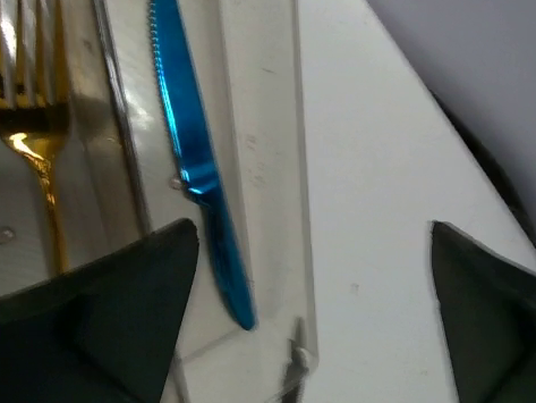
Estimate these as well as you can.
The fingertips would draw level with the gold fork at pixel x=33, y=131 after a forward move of 4.4 cm.
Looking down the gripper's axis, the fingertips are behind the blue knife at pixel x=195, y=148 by 7.8 cm.
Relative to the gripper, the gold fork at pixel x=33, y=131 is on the left.
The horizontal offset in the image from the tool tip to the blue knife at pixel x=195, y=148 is 6.4 cm left.
